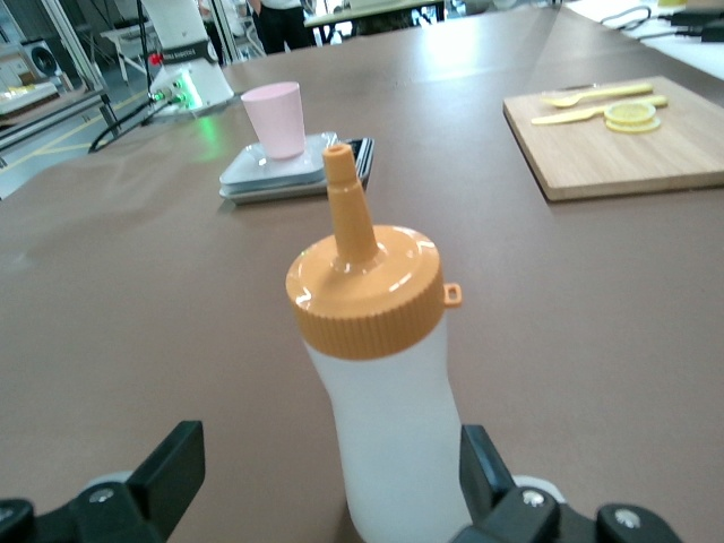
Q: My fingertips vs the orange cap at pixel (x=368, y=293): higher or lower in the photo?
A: lower
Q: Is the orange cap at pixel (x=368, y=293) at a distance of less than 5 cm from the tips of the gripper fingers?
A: no
